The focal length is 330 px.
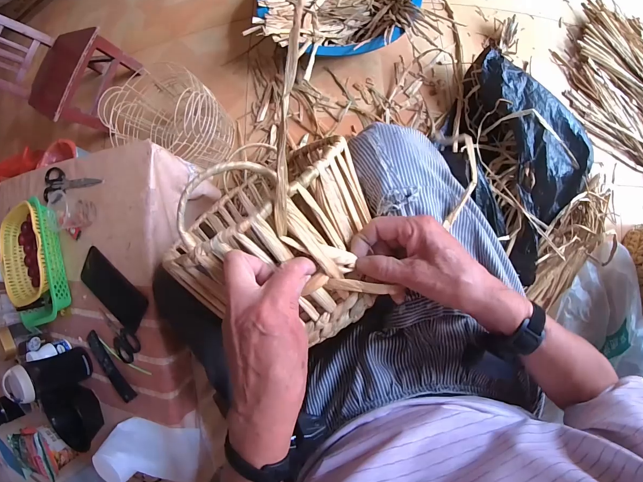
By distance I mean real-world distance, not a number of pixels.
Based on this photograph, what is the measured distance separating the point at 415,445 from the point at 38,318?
701mm

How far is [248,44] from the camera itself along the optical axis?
0.898 m

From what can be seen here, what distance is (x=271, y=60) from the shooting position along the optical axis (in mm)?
885

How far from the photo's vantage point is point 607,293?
672 mm

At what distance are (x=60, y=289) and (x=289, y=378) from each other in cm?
52.0

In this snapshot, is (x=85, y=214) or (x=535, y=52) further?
(x=535, y=52)

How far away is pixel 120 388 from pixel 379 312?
482mm

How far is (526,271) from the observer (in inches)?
27.01

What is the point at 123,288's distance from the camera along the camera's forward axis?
482 millimetres

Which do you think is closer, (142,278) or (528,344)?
(528,344)

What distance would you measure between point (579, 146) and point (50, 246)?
1232 millimetres

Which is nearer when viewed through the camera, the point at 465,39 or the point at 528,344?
the point at 528,344

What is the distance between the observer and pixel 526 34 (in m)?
0.736

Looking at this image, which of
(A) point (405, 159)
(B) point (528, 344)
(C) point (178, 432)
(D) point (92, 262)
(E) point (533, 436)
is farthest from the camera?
(D) point (92, 262)

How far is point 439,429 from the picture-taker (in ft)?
0.873

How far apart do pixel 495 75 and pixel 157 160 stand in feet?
2.520

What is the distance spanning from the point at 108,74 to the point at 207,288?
96.1 cm

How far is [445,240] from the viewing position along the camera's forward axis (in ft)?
0.950

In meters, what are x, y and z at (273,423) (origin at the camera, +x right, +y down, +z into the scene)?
(-0.039, 0.153, 0.242)

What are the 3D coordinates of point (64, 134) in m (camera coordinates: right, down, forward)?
(-1.088, -0.446, 1.028)

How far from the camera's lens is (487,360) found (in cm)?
29.7

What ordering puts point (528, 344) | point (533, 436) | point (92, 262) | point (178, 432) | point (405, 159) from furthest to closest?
point (92, 262), point (178, 432), point (405, 159), point (528, 344), point (533, 436)

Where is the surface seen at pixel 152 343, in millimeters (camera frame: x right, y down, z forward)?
(-284, 175, 486)
